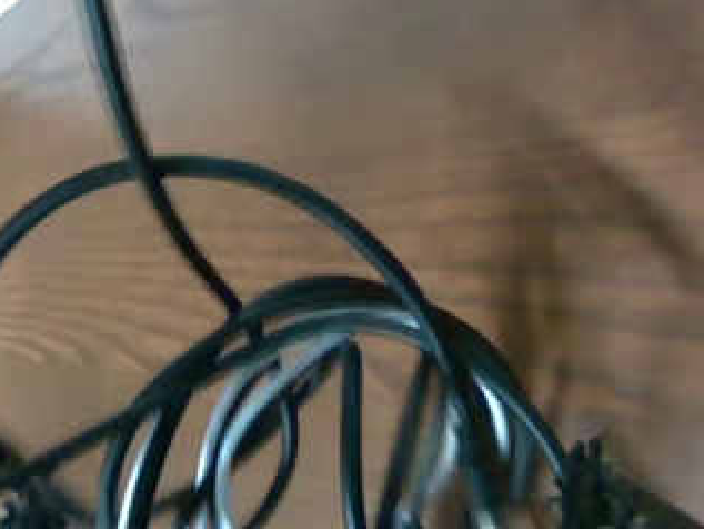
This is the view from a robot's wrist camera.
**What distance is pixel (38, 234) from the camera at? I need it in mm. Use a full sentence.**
From the viewpoint of this photo, pixel (38, 234) is 533 mm away.

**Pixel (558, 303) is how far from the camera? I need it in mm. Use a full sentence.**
Measured from the camera, pixel (558, 303) is 235 mm away.

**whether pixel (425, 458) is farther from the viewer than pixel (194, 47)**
no

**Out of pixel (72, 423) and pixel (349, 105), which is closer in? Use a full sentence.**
Of pixel (72, 423) and pixel (349, 105), the camera is closer to pixel (349, 105).

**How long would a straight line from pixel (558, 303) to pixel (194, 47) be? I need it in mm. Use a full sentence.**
The distance from pixel (558, 303) to pixel (194, 47) is 284 mm.

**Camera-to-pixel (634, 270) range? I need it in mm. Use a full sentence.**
The scene depth at pixel (634, 270) is 221 mm.

